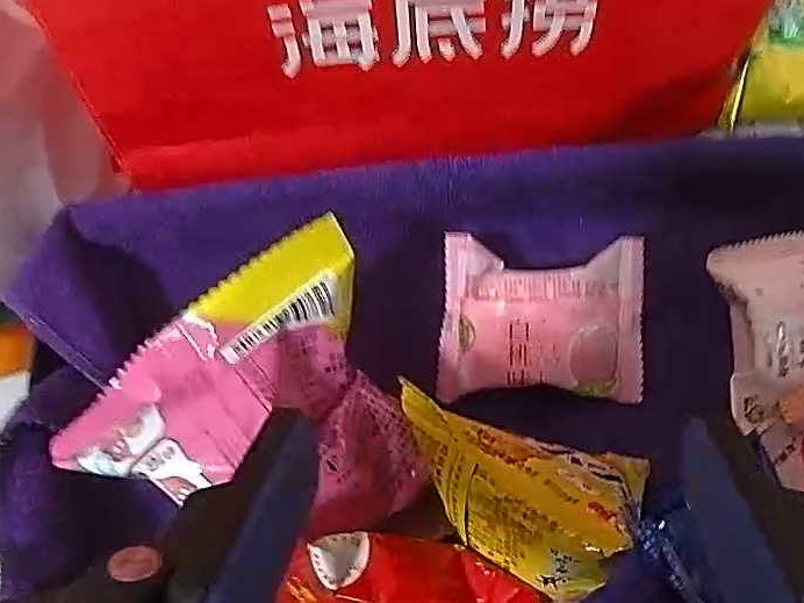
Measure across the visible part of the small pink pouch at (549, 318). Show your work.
Real span ≈ 6.5 cm
Opposite edges: (441, 317), (641, 320)
Apparent span = √((641 − 441)² + (320 − 317)²) = 200 px
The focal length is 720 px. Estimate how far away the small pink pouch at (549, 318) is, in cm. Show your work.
Distance = focal length × real span / apparent span = 720 × 6.5 / 200 = 23.4 cm
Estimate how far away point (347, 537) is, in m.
0.146
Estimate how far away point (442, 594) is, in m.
0.153
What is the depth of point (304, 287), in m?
0.183
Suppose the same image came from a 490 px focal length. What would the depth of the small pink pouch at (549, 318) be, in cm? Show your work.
Distance = focal length × real span / apparent span = 490 × 6.5 / 200 = 15.9 cm
